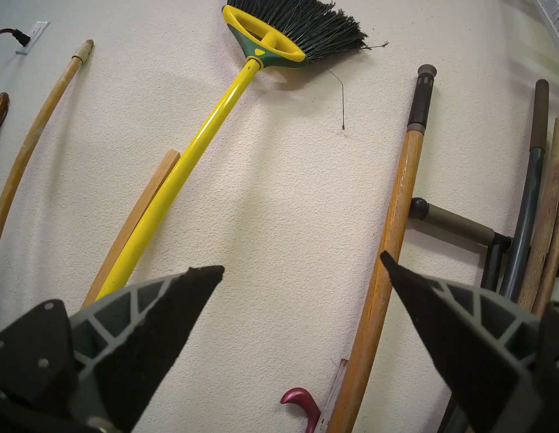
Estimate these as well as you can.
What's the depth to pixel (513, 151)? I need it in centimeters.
50.8 centimeters.
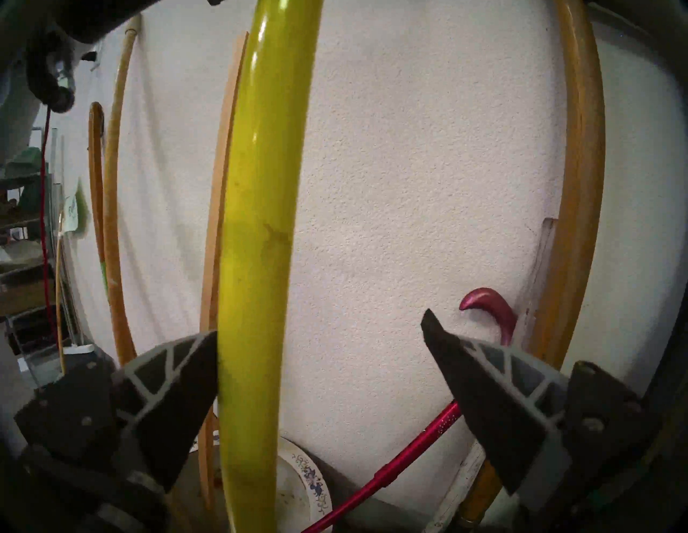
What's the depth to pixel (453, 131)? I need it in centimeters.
26.8 centimeters.
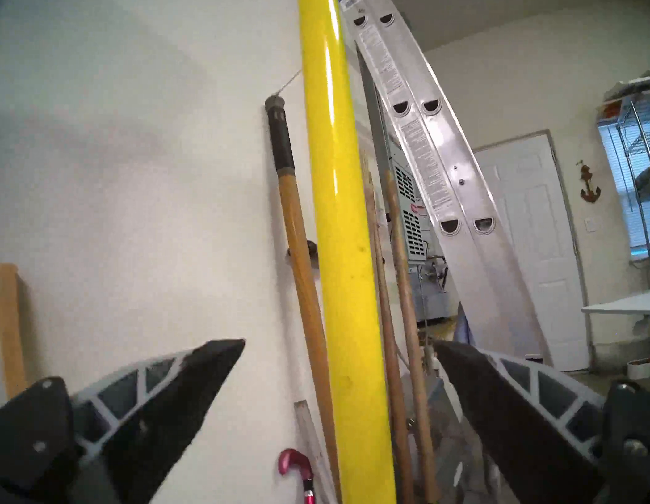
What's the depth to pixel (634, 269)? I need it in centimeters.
200.5 centimeters.
